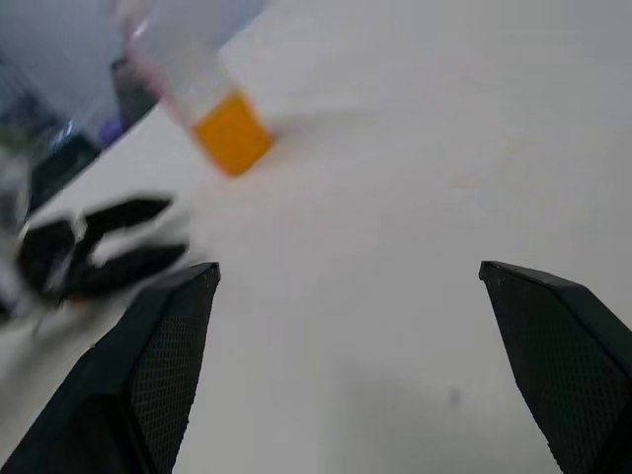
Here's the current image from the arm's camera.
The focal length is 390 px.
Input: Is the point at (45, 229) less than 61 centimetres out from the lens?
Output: Yes.
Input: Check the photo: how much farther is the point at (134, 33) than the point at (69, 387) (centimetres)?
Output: 22.1 centimetres.
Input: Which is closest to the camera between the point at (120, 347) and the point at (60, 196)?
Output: The point at (120, 347).
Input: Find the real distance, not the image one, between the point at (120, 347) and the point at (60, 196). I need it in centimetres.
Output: 59.4 centimetres.
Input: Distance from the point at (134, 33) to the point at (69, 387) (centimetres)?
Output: 29.6 centimetres.
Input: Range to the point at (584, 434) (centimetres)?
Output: 6.5 centimetres.
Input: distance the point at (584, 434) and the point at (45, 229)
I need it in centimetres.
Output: 32.8 centimetres.
